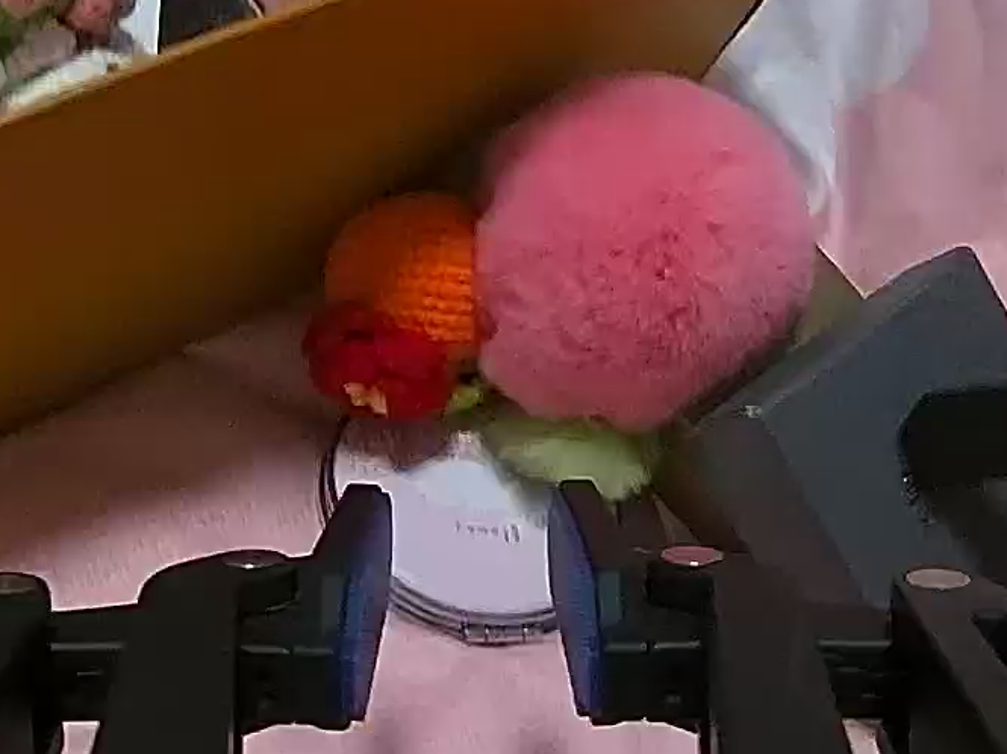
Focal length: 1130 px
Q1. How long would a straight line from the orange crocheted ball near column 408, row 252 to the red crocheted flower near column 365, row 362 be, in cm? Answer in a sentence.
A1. The orange crocheted ball near column 408, row 252 and the red crocheted flower near column 365, row 362 are 2.6 cm apart.

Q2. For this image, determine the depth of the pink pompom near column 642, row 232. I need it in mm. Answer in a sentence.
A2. Relative to the camera, the pink pompom near column 642, row 232 sits at a depth of 227 mm.

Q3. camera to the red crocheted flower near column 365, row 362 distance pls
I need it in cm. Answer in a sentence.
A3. The red crocheted flower near column 365, row 362 sits 24.1 cm from the camera.

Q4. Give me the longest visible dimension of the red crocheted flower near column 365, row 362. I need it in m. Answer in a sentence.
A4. The overall length of the red crocheted flower near column 365, row 362 works out to 0.035 m.

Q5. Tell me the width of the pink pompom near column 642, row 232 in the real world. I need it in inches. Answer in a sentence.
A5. Width-wise, the pink pompom near column 642, row 232 comes in at 2.9 in.

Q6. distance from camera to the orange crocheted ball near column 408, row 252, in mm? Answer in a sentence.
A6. The orange crocheted ball near column 408, row 252 is at a depth of 248 mm.

